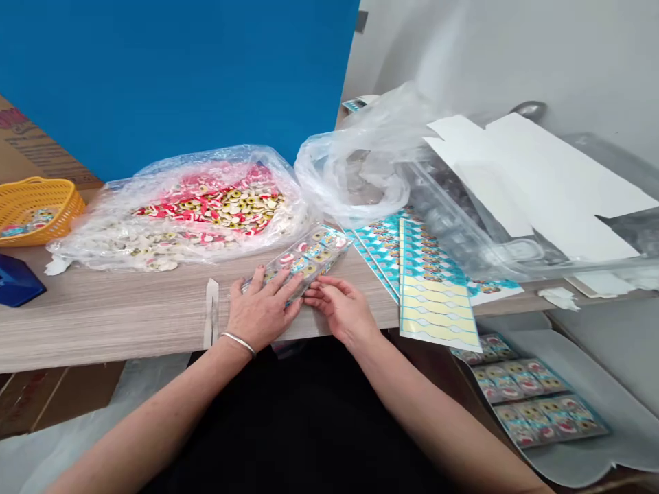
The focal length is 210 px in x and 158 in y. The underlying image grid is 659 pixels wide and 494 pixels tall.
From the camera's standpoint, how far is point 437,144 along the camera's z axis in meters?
0.537

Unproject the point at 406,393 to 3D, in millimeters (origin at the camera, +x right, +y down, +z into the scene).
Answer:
(87, 232, 281)

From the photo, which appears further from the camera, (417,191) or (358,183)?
(358,183)

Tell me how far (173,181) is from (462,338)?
2.328 ft

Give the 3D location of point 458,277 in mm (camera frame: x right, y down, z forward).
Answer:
(246, 81, 493)

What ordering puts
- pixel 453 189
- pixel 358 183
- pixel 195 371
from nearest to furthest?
pixel 195 371 → pixel 453 189 → pixel 358 183

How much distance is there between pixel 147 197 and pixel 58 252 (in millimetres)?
235

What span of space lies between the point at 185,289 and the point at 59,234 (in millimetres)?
348

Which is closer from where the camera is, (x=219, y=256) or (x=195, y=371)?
(x=195, y=371)

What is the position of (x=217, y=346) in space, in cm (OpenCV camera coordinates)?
(-15.0, 17.7, 26.1)

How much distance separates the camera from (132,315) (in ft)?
1.112

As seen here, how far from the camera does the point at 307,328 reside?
0.380m

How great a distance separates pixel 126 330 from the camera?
0.324 metres

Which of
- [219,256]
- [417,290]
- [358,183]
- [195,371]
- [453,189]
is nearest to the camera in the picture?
[195,371]

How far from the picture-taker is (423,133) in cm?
55.2

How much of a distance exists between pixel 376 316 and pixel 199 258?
0.389 meters

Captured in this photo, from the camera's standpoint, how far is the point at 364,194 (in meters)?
0.633

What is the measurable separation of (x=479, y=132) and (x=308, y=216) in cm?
44.3

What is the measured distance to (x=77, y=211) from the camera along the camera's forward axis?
1.307 ft

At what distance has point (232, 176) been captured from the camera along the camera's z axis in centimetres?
47.4

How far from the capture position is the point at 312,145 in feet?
1.352

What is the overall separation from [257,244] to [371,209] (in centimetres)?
28.2
